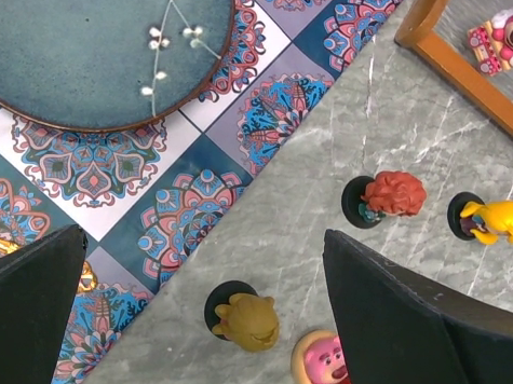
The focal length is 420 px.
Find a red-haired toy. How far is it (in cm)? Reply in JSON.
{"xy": [395, 194], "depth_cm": 32.4}
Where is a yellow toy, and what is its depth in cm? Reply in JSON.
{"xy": [474, 219], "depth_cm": 37.9}
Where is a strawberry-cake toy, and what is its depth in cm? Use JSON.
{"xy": [508, 39], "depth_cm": 36.3}
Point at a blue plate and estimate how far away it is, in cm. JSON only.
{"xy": [56, 17], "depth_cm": 30.3}
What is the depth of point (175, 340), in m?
0.322
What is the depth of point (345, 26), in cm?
37.7
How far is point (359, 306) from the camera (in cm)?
11.0
